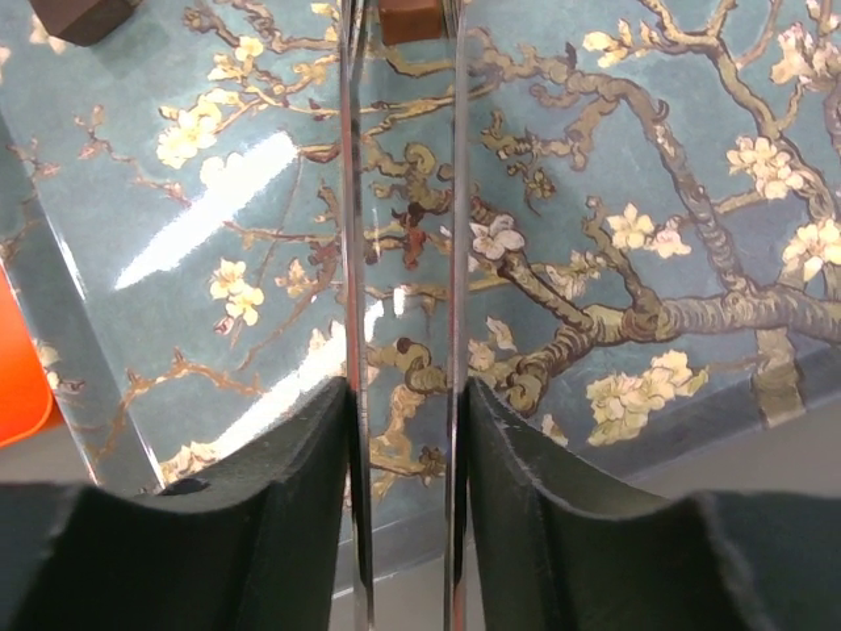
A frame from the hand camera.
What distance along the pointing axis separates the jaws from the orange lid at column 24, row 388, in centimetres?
About 2.2 centimetres, forward only.

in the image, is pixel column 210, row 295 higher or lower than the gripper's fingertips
In the image, pixel column 210, row 295 appears higher than the gripper's fingertips.

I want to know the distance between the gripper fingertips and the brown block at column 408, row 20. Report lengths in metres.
Roughly 0.122 metres.

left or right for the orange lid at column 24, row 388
Left!

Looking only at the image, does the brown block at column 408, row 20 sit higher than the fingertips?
Yes.

